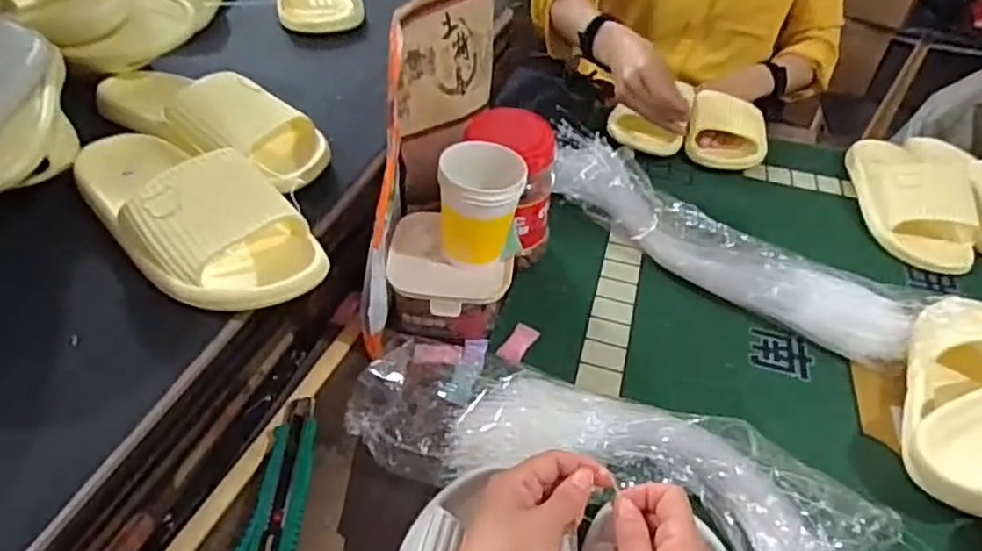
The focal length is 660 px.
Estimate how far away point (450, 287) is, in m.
0.585
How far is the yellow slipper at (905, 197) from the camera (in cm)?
79.5
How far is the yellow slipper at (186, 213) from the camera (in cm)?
50.7
